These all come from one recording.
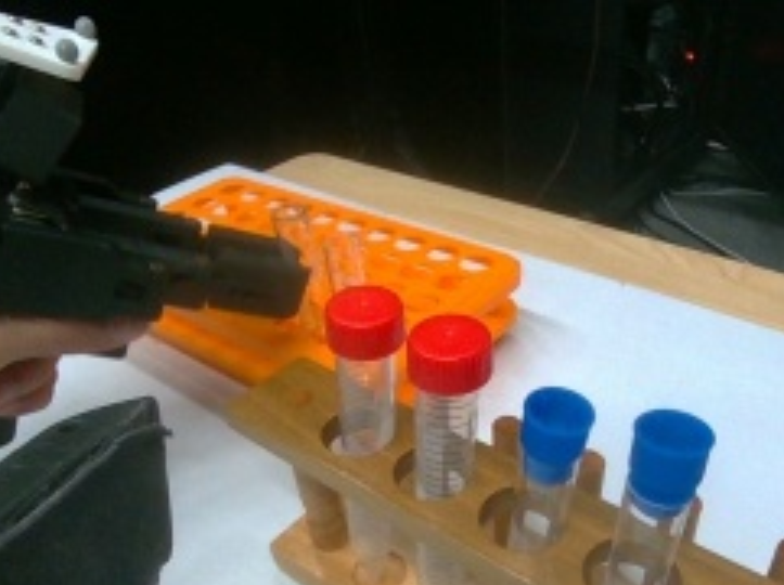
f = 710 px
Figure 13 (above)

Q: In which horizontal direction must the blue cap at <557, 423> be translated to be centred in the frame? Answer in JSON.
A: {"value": "left"}
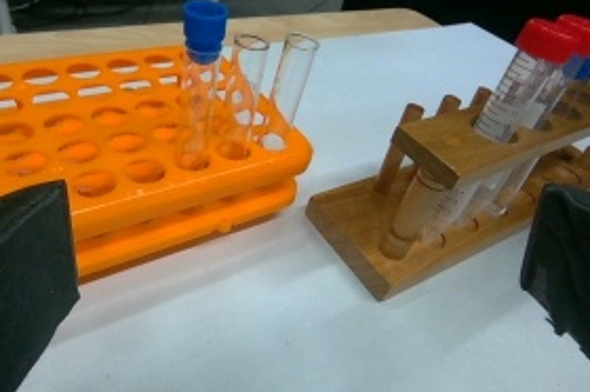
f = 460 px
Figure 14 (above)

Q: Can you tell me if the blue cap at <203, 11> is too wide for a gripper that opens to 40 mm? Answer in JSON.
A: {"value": false}
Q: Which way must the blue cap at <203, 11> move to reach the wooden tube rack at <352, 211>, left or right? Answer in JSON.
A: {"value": "right"}
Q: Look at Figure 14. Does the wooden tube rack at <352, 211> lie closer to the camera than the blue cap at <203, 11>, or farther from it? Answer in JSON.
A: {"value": "farther"}
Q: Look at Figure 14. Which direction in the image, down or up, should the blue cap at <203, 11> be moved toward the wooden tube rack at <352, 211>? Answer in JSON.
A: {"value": "down"}
